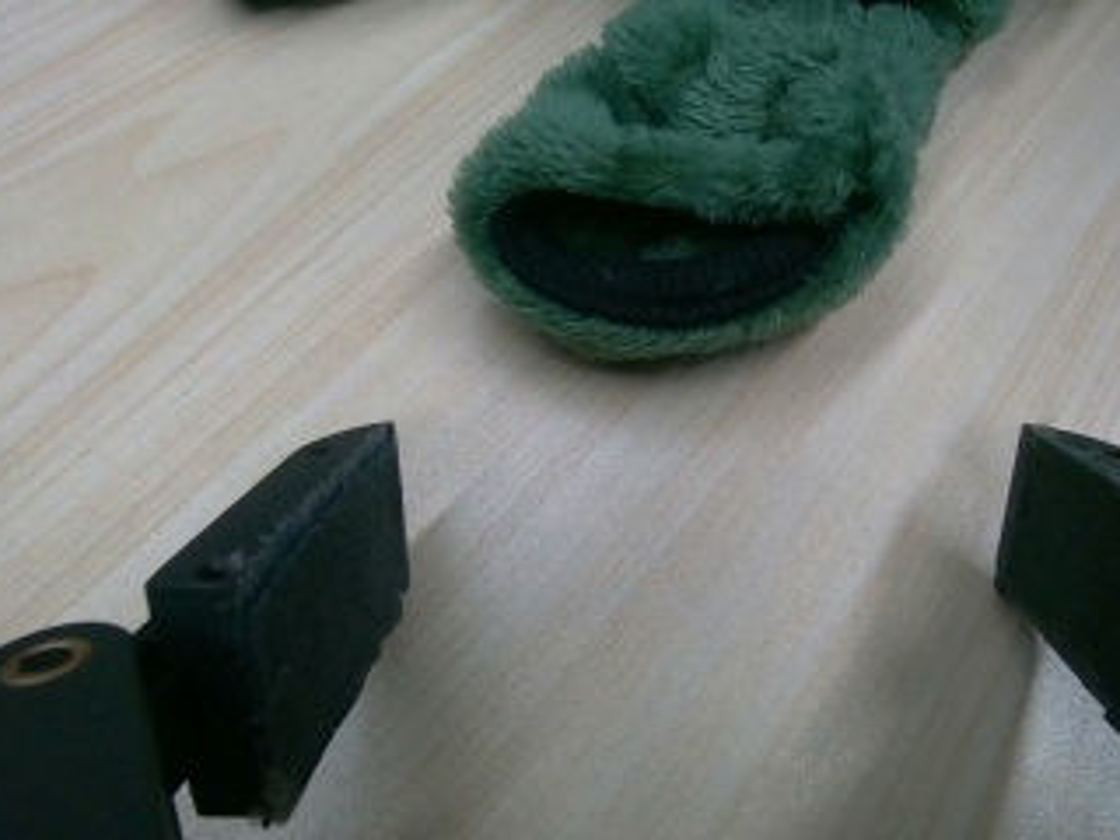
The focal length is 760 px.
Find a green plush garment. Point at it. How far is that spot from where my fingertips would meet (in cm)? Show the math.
Where the fingertips would meet: at (701, 470), depth ≈ 11.4 cm
Green plush garment: at (680, 201), depth ≈ 10.2 cm
Ahead = object depth - fingertip depth = 10.2 - 11.4 = -1.2 cm
Right of the fingertips ≈ -0.4 cm
Down from the fingertips ≈ -3.7 cm
Total distance = sqrt(ahead^2 + right^2 + down^2) = sqrt((-1.2)^2 + (-0.4)^2 + (-3.7)^2) = 3.9 cm
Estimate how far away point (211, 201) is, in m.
0.135
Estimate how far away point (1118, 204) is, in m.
0.135
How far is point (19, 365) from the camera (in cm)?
11.9
